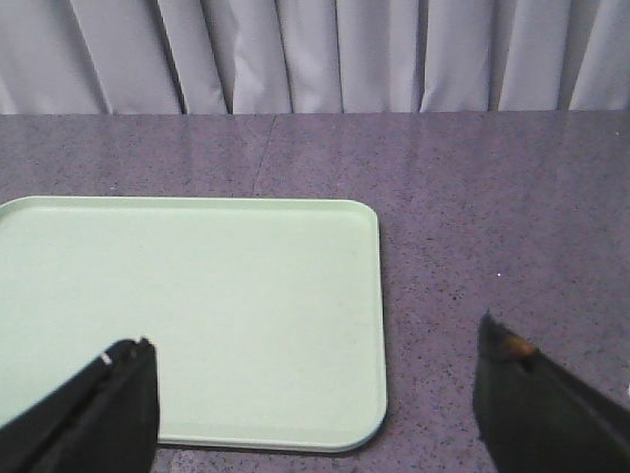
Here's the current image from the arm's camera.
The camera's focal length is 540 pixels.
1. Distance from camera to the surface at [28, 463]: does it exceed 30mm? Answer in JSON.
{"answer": true}
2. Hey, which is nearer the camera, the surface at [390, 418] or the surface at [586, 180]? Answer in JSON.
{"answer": "surface at [390, 418]"}
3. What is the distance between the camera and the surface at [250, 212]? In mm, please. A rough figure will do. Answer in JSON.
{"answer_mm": 532}
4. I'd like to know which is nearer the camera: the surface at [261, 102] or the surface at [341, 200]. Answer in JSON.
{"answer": "surface at [341, 200]"}
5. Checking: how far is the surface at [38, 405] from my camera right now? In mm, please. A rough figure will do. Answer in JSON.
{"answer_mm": 86}
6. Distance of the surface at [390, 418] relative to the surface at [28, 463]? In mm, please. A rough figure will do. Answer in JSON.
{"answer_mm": 304}
